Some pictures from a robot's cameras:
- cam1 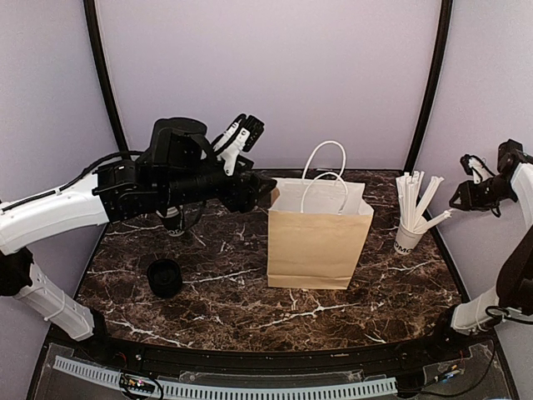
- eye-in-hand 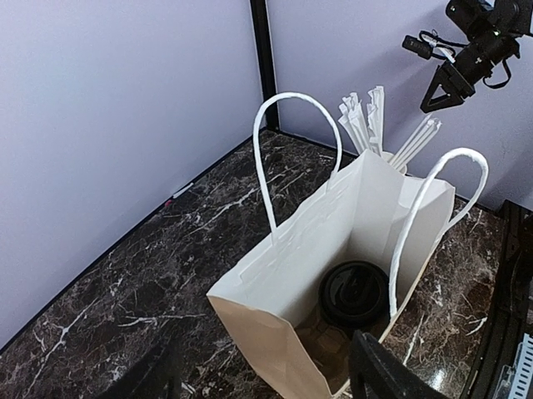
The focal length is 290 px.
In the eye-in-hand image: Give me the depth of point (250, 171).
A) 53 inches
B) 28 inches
B)
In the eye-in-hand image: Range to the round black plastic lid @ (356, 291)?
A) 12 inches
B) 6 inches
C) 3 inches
A)
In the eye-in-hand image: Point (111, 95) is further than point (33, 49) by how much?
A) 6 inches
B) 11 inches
A)
